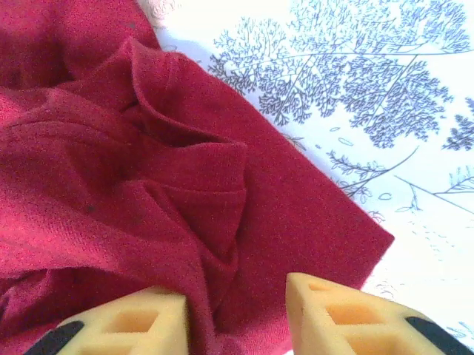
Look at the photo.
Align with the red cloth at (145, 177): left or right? left
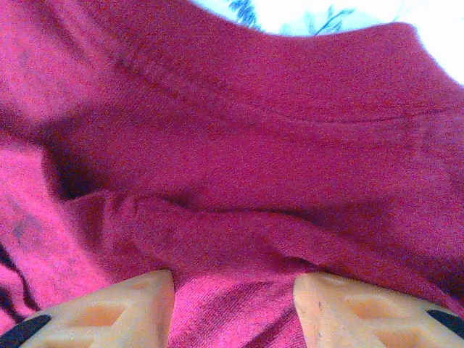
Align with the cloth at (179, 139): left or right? left
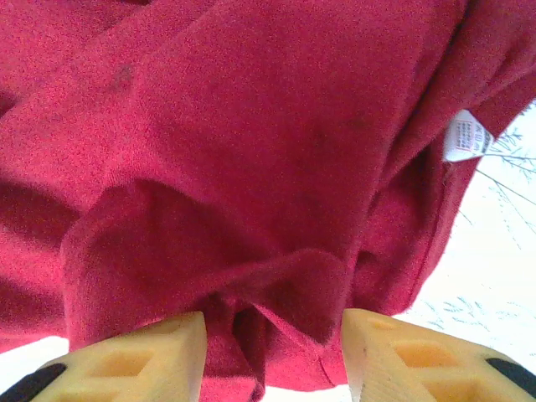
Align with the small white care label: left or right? right
